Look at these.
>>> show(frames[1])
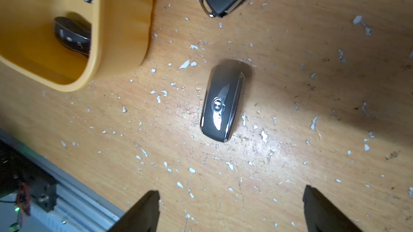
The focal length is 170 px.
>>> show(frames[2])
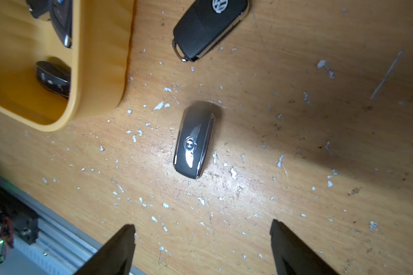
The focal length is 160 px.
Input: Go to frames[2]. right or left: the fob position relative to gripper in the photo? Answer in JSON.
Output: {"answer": "left"}
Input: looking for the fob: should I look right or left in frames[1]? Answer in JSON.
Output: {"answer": "left"}
